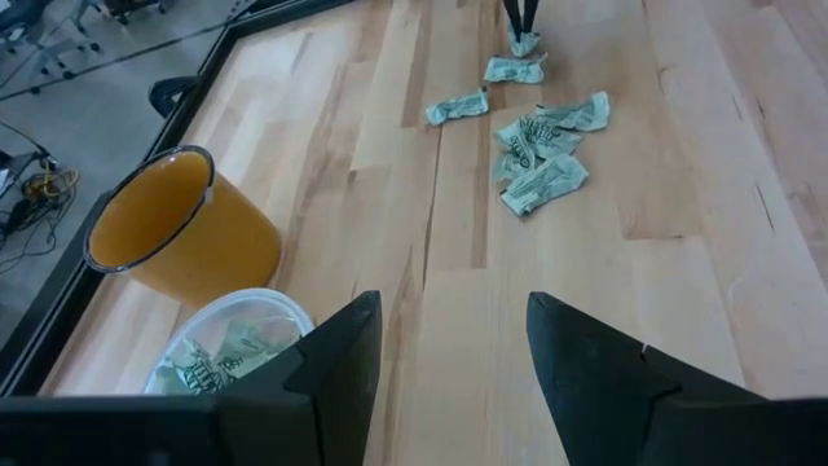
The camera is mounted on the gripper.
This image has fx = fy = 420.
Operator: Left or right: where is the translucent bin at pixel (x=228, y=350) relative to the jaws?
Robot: Left.
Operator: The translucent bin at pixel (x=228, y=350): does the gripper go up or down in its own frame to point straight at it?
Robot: Down.
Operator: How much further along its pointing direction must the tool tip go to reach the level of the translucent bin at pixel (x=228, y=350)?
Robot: 9.1 centimeters.
